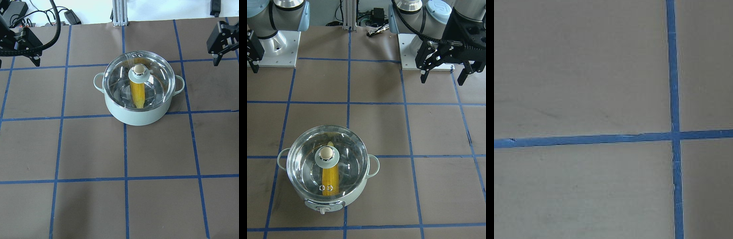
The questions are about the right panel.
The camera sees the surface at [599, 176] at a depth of 522 millimeters.
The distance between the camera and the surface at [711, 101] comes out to 504 millimeters.
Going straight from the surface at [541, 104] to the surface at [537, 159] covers 64 millimeters.
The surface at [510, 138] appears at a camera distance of 536 millimeters.
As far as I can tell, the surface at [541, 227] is 531 millimeters from the camera.
